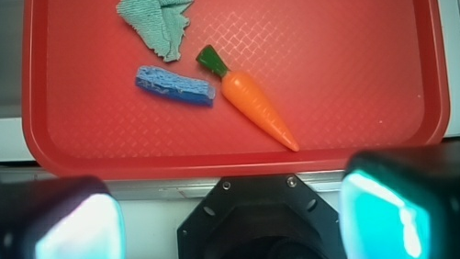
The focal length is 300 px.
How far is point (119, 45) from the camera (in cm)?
29.0
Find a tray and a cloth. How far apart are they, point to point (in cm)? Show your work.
Tray: pixel (351, 47), depth ~ 29.2 cm
Cloth: pixel (153, 5), depth ~ 27.8 cm
Gap in the image plane ~ 19.1 cm
Depth gap = 29.2 - 27.8 = 1.4 cm
Distance = sqrt(gap in the image plane**2 + depth gap**2) = sqrt(19.1**2 + 1.4**2) = 19.2 cm
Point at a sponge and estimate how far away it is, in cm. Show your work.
Position in the image: (173, 86)
Opposite edges: (136, 74), (213, 97)
Span in the image = sqrt((213 - 136)**2 + (97 - 74)**2) = 80 px
Real span ~ 7.3 cm
Distance from the camera = focal length * real span / span in the image = 300 * 7.3 / 80 = 27.4 cm
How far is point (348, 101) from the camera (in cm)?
28.7
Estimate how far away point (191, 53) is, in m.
0.29
